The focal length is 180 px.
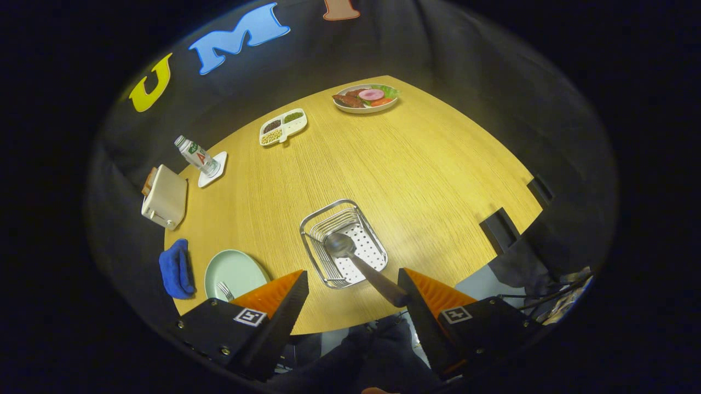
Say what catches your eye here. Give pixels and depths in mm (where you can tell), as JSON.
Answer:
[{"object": "folded blue cloth", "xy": [176, 268]}, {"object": "small bottle", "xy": [194, 155]}, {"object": "pale green plate", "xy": [233, 271], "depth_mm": 277}, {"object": "white coaster", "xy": [211, 177], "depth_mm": 432}, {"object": "wooden bench", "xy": [416, 158], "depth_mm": 333}, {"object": "wire cutlery holder", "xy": [371, 253]}]

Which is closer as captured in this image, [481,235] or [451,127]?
[481,235]

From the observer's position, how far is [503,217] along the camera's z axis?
0.22 metres

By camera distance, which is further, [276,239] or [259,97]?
[259,97]

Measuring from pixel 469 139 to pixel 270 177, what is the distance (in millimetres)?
480

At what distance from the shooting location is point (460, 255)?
23.1 centimetres

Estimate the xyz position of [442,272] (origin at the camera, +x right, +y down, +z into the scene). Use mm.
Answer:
(131, 116, 226)

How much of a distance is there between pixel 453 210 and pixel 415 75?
29.98 inches

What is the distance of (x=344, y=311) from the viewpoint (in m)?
0.23

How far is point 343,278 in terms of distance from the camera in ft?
0.79

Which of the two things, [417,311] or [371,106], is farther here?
[371,106]

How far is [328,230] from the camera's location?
0.857ft

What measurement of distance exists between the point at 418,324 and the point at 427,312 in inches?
0.55

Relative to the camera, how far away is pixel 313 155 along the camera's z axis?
1.276 feet

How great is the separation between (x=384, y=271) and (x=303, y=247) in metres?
0.14

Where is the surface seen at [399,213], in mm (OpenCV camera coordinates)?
(73, 16, 285)

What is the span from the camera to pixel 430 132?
0.36m

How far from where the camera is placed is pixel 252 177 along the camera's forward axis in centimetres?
39.7
